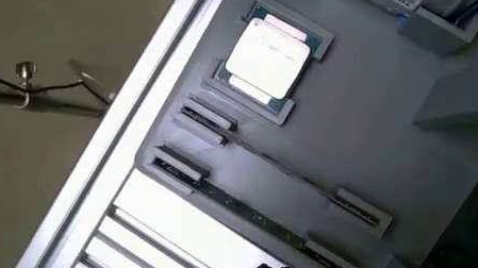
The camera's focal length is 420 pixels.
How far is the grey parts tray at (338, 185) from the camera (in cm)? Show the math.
Physical size ≈ 16.4 cm
Edges: (253, 240), (396, 26)
Size in the image = √((396 - 253)² + (240 - 26)²) = 257 px
Distance = focal length · physical size / size in the image = 420 · 16.4 / 257 = 26.8 cm
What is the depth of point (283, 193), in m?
0.271
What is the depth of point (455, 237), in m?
0.228
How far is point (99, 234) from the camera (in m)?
0.292
